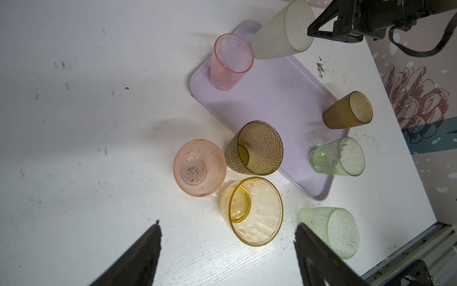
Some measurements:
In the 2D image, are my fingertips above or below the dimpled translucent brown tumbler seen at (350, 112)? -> Below.
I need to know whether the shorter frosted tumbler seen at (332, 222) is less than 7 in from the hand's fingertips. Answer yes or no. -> No.
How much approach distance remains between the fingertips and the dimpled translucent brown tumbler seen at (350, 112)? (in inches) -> 10.7 in.
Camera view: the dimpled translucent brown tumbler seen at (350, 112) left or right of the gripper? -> Right.
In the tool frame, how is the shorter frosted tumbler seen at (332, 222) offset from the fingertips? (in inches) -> Right by 7.1 in, down by 6.0 in, forward by 4.7 in.
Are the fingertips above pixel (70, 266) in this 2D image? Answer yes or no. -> Yes.
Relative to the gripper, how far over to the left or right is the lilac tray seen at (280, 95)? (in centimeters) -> Right by 13.4 cm.
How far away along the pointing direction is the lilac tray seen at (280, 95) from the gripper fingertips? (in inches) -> 13.2 in.
